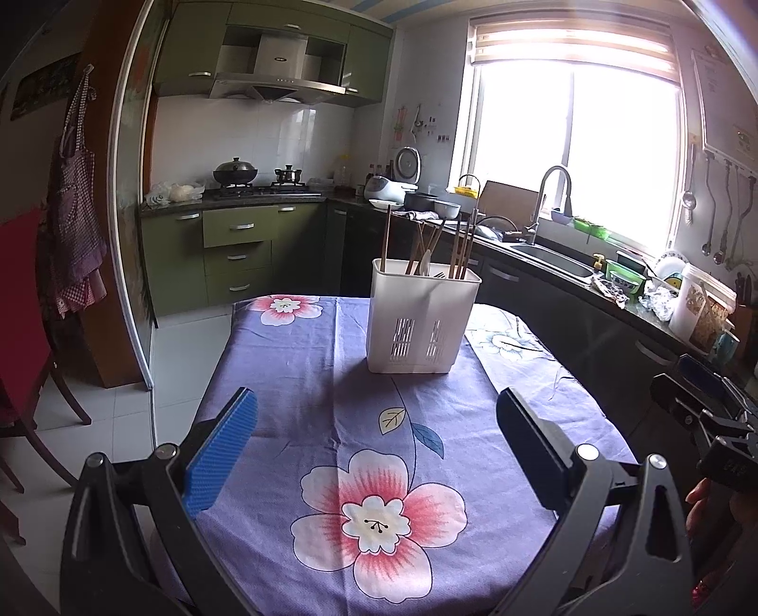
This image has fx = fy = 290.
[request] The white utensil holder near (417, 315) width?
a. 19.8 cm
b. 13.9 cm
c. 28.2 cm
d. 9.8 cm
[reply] b
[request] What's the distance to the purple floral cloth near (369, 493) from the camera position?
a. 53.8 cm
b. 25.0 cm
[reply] b
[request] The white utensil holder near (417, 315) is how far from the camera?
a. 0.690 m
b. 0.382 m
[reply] b
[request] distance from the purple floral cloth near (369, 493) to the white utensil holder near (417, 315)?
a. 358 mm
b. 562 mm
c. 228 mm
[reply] c
